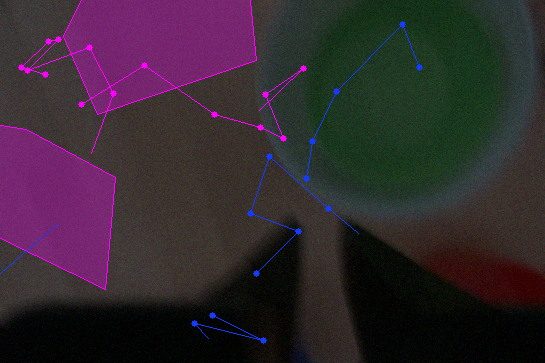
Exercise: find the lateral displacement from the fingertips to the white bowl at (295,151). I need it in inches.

0.4 in left

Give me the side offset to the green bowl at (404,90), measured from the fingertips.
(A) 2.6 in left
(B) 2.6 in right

(B)

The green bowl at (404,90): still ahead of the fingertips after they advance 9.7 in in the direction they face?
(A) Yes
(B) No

(B)

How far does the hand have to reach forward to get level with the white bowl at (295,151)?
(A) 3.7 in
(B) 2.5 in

(A)

